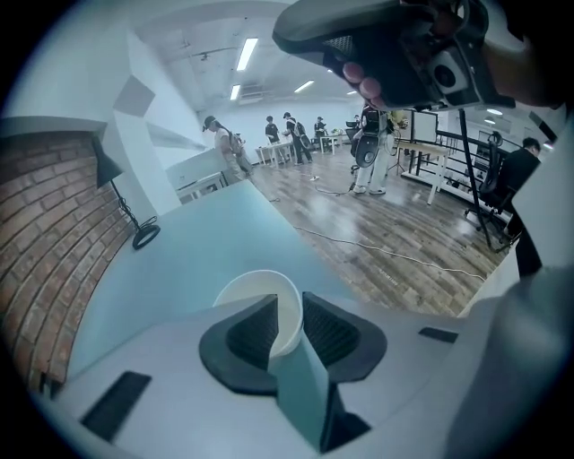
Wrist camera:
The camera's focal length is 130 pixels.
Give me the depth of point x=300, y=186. About 265.2 cm
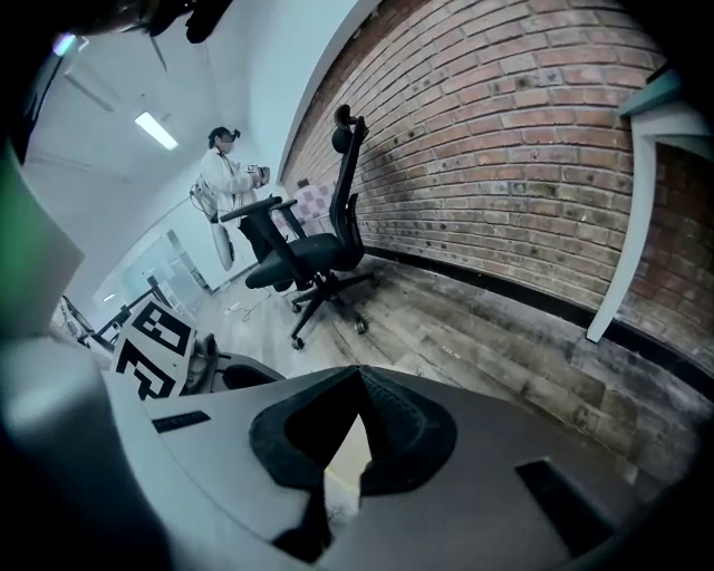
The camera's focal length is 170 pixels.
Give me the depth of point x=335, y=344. About 85.7 cm
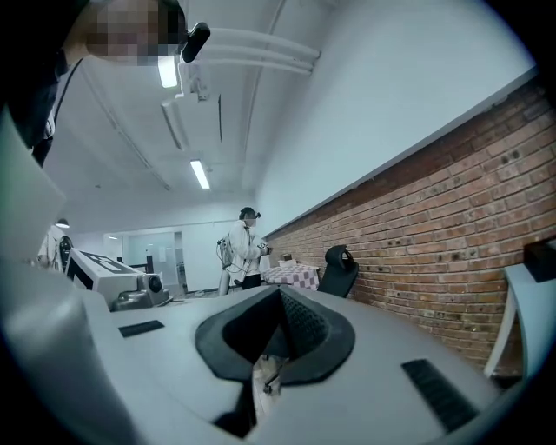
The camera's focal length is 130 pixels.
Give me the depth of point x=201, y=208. About 386.7 cm
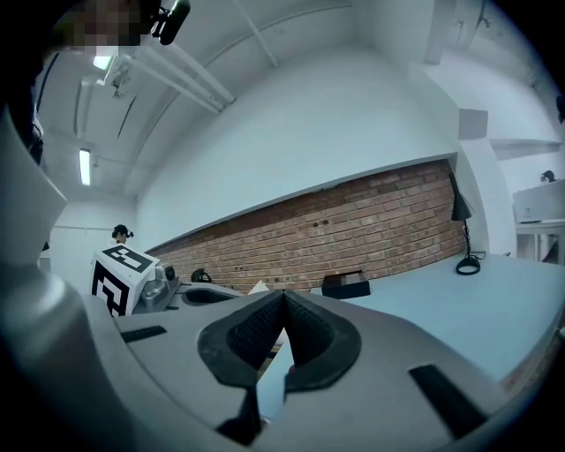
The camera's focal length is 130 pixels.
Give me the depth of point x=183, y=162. About 149.2 cm
